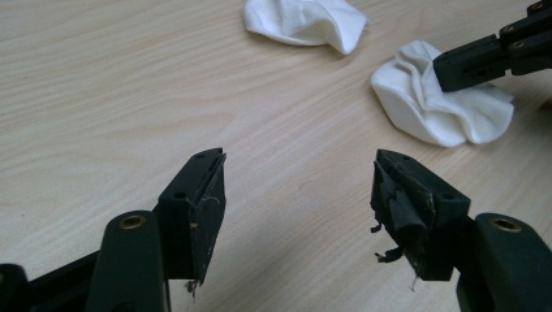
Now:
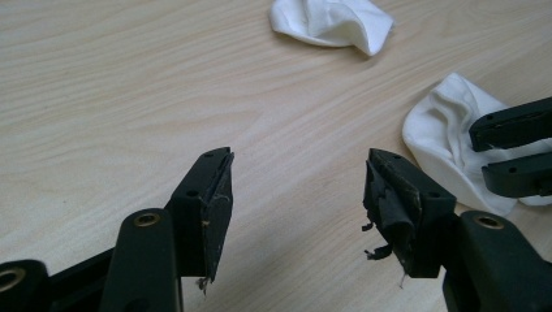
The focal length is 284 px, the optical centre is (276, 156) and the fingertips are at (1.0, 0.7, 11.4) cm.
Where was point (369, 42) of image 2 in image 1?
[343, 40]
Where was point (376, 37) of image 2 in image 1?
[350, 35]
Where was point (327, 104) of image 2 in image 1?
[302, 104]
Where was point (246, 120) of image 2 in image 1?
[220, 122]
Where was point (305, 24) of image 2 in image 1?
[278, 23]
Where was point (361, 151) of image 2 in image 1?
[338, 150]
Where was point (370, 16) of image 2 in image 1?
[343, 14]
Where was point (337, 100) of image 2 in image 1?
[313, 100]
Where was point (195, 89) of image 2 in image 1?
[166, 91]
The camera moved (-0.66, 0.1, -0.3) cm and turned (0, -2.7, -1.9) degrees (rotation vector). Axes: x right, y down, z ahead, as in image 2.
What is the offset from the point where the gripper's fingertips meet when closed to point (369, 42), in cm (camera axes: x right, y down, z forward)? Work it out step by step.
Same point in image 1: (343, 40)
Lens distortion: small
With the camera's turn undone = (343, 40) rotated by (0, 2.7, 1.9) degrees = (361, 41)
Parallax in x = 361 − 369 = -8 px, too small to triangulate
Depth ≈ 21.2 cm
Right of the camera = (x − centre x) × depth / focal length = (369 − 276) × 21.2 / 284 = 6.9 cm
Down from the camera = (y − centre y) × depth / focal length = (42 − 156) × 21.2 / 284 = -8.5 cm
From the fingertips = (right, down, depth) − fingertips = (6.9, -8.5, 21.2) − (1.0, 0.7, 11.4) = (5.9, -9.2, 9.8) cm
Between the fingers? no
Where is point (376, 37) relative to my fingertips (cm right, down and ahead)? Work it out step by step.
Same point in image 1: (350, 35)
Lens distortion: small
With the camera's turn undone = (350, 35) rotated by (0, 2.7, 1.9) degrees = (369, 36)
Parallax in x = 369 − 376 = -7 px, too small to triangulate
Depth ≈ 21.7 cm
Right of the camera ≈ 7.8 cm
Down from the camera ≈ -9.2 cm
From the fingertips = (right, down, depth) − fingertips = (7.8, -9.2, 21.7) − (1.0, 0.7, 11.4) = (6.8, -9.9, 10.3) cm
Between the fingers? no
